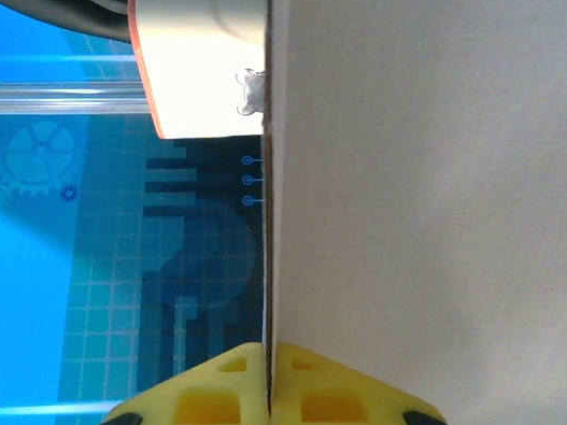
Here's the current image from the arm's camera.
> Need to know the nearer one: pixel x=15, y=0 or pixel x=242, y=358.
1: pixel x=15, y=0
2: pixel x=242, y=358
2
> Can you tell me whether pixel x=150, y=171 or pixel x=108, y=366 is closer to the camera?
1: pixel x=108, y=366
2: pixel x=150, y=171
1
> Depth to pixel x=11, y=83, please.
1: 1358 millimeters
2: 696 millimeters
2
> What depth does the camera see pixel x=209, y=312 at?
1: 410 millimeters
2: 264 millimeters
3: 636 millimeters
4: 988 millimeters
3
> Give me the depth of pixel x=239, y=155.
1: 1394 millimeters
2: 2686 millimeters
3: 724 millimeters
4: 5172 millimeters
3
